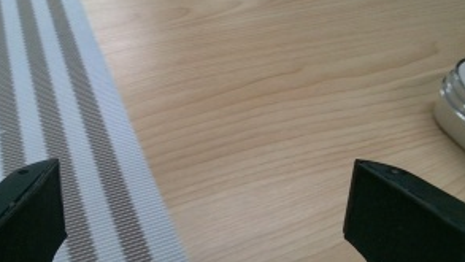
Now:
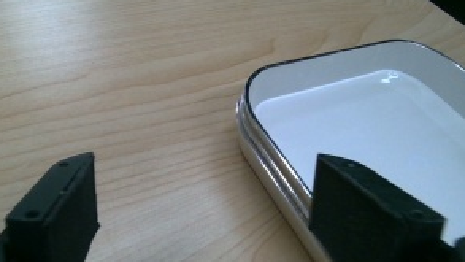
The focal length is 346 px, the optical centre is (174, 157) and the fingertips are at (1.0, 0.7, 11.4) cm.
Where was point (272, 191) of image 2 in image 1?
out of view
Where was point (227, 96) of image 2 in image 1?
[412, 86]
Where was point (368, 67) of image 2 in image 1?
out of view
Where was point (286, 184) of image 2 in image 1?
out of view
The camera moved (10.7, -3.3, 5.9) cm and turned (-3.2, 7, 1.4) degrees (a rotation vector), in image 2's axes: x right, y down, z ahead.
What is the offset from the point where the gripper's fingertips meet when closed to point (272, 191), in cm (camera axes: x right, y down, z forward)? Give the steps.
Same point in image 1: out of view, so can't triangulate
Depth ≈ 15.7 cm
Right of the camera = (x - centre x) · depth / focal length = (272 - 174) · 15.7 / 346 = 4.4 cm
Down from the camera = (y - centre y) · depth / focal length = (191 - 157) · 15.7 / 346 = 1.5 cm
Offset = (right, down, depth) - fingertips = (4.4, 1.5, 15.7) - (1.0, 0.7, 11.4) = (3.4, 0.8, 4.3) cm
Would closing now pinch that exact spot? no
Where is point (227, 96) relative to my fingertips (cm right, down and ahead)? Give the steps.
Same point in image 1: (412, 86)
Lens distortion: small
Corrected for the turn = (412, 86) rotated by (3.2, -7, -1.4) degrees = (355, 66)
Disparity in x = 355 - 227 = 128 px
Pixels from centre = 355 - 174 = 181 px
Depth = (focal length · move right - pixels from centre · move ahead) / disparity = (346 · 10.7 - 181 · 5.9) / 128 = (3702.2 - 1067.9) / 128 = 2634.3 / 128 = 20.6 cm
Right of the camera = (x - centre x) · depth / focal length = (227 - 174) · 20.6 / 346 = 3.2 cm
Down from the camera = (y - centre y) · depth / focal length = (96 - 157) · 20.6 / 346 = -3.6 cm
Offset = (right, down, depth) - fingertips = (3.2, -3.6, 20.6) - (1.0, 0.7, 11.4) = (2.2, -4.3, 9.2) cm
Would closing now pinch that exact spot? no
